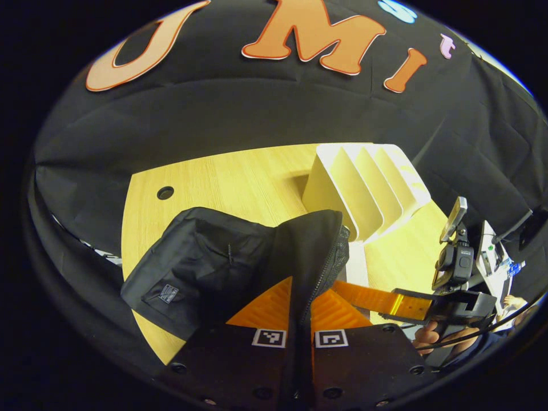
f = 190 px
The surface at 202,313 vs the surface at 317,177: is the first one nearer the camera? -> Yes.
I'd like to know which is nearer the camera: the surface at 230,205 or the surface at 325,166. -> The surface at 325,166.
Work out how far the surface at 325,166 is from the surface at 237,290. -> 341 millimetres.
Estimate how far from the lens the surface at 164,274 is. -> 294 millimetres.
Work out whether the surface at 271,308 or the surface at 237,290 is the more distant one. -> The surface at 237,290.
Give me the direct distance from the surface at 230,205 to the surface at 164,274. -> 281 millimetres.
